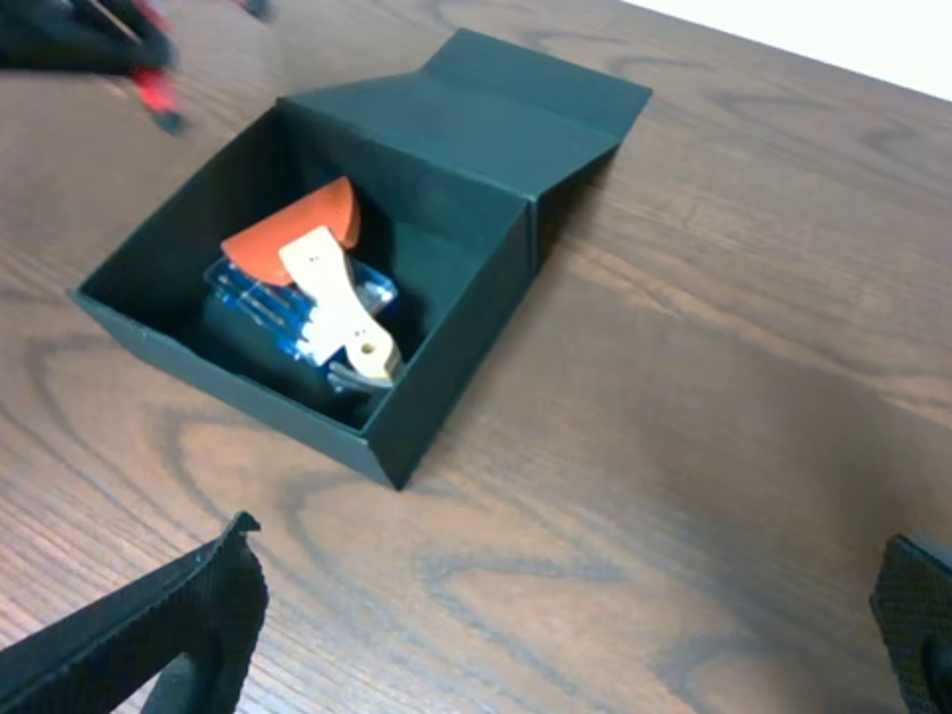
Operator: How far is the box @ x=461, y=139 laterally from where the fingertips are?
Robot: Estimate: 7.5 cm left.
Operator: Wrist camera view: which way, up or down, to aim the gripper at the box?
Robot: Direction: up.
Operator: Depth to the box, please.
Robot: It's 45.6 cm away.
